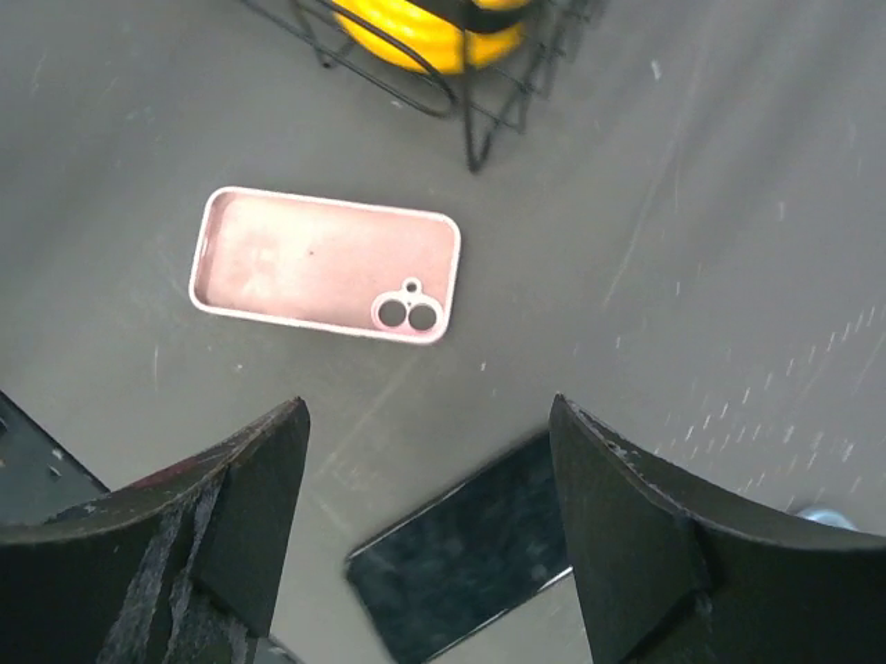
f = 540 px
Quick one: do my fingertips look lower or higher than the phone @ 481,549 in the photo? higher
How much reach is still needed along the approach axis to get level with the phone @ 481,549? 1.9 cm
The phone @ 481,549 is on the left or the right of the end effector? right
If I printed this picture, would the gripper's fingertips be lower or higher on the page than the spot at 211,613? higher
